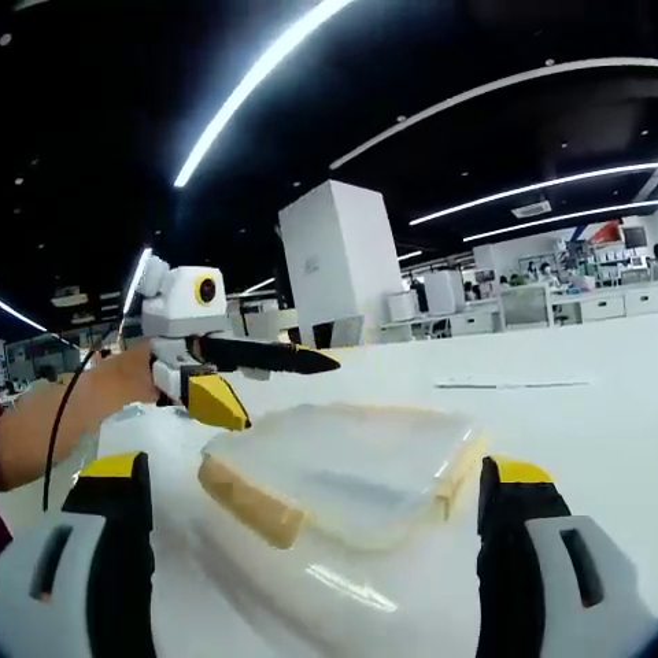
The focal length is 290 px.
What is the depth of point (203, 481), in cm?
17.5
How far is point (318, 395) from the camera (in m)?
0.671
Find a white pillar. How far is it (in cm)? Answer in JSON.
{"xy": [343, 266], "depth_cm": 328.4}
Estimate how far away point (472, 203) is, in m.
4.282
